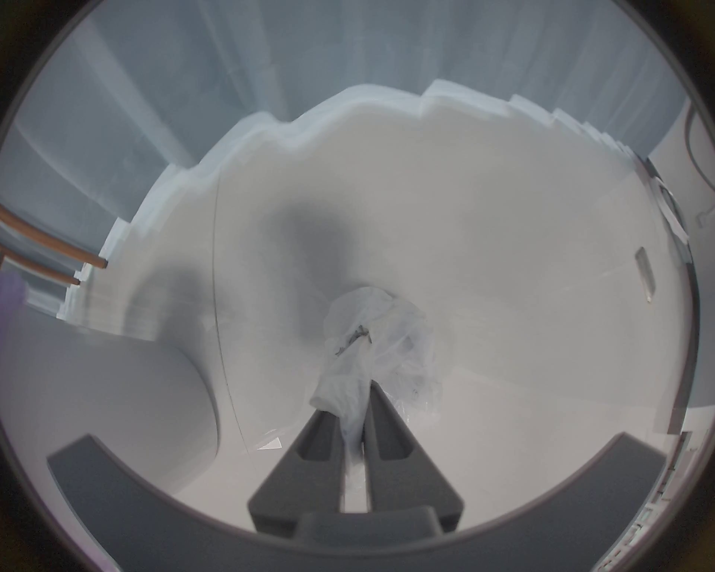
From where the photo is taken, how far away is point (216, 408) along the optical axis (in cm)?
16.6

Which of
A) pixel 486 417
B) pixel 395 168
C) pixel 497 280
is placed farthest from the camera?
pixel 395 168

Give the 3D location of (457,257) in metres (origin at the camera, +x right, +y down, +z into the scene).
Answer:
(0.107, -0.030, 0.190)

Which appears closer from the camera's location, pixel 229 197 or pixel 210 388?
pixel 210 388

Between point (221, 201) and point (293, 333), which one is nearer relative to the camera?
point (293, 333)

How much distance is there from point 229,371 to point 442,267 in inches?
9.98

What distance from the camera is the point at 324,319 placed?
0.182m

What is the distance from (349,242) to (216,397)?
23.2 cm

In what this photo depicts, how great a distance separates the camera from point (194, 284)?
0.670 feet

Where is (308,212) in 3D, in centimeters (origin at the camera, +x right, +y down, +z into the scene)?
(-5.6, -8.6, 21.6)

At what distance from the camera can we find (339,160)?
0.233 m

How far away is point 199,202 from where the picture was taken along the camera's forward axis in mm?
237

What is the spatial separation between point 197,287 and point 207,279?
2.0cm

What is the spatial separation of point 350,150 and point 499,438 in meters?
0.388

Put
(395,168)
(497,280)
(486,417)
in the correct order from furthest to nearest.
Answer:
(395,168) > (497,280) > (486,417)

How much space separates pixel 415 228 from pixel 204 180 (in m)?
0.334

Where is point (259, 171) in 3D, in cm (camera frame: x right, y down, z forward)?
(-14.3, -16.8, 24.1)

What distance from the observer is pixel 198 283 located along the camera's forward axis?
0.204m

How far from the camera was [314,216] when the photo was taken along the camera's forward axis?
8.41 inches

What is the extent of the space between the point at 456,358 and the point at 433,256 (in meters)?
0.104

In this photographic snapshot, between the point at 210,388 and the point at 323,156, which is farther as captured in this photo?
the point at 323,156

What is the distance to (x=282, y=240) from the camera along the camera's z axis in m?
0.208

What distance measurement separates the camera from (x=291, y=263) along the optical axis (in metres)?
0.200
